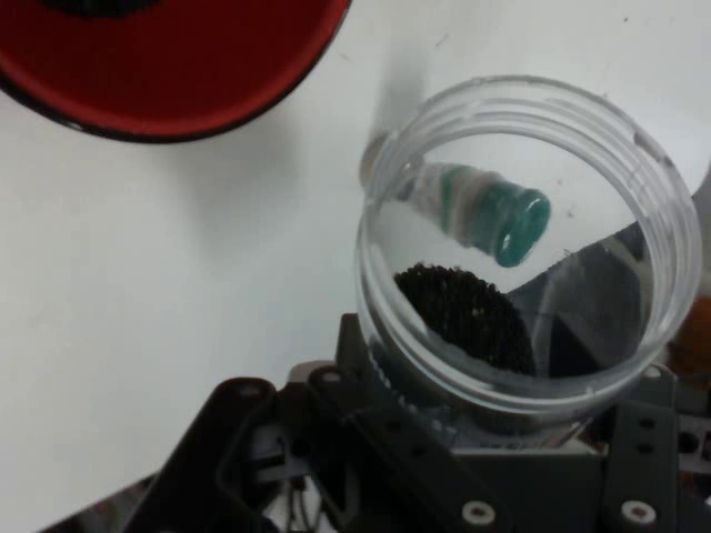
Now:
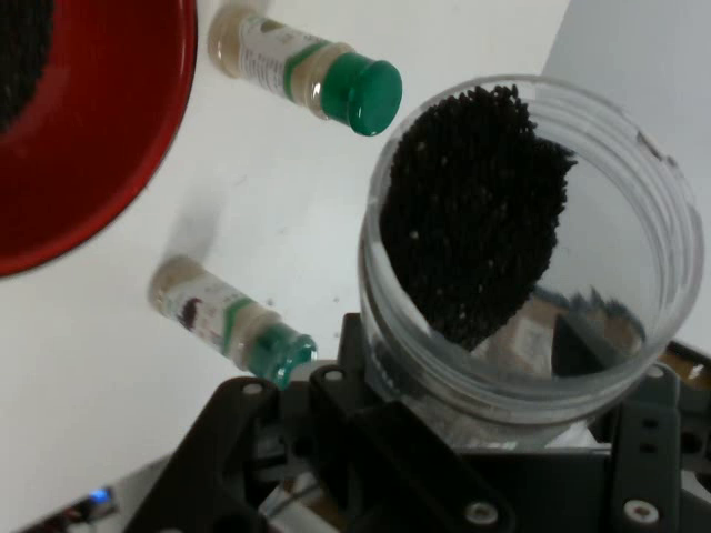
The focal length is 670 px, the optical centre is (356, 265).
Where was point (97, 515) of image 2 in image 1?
hidden
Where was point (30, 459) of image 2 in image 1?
[271, 346]
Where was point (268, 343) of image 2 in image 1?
[492, 205]
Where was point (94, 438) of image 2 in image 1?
[327, 327]
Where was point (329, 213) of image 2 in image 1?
[547, 73]
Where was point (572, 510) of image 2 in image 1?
on the gripper
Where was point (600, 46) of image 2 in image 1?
out of view
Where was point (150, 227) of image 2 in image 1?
[353, 99]
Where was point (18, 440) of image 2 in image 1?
[257, 327]
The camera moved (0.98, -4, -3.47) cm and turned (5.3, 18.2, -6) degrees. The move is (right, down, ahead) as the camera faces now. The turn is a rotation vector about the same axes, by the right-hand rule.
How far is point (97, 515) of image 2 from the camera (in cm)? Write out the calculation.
In image 1: hidden, so can't triangulate
Estimated depth ≈ 81.6 cm
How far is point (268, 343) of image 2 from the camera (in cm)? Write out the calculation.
In image 1: (492, 205)
Lens distortion: small
With the camera's turn undone = (492, 205) rotated by (-5.3, -18.2, 6) degrees = (279, 271)
Parallax in y = 271 − 343 = -72 px
Pixels from centre = 271 − 265 = 6 px
Depth = (focal length × move down − pixels from centre × move ahead) ÷ parallax = (670 × (-4) − 6 × (-3.47)) ÷ (-72) = (-2680 − (-20.82)) ÷ (-72) = -2659.18 ÷ (-72) = 36.9 cm
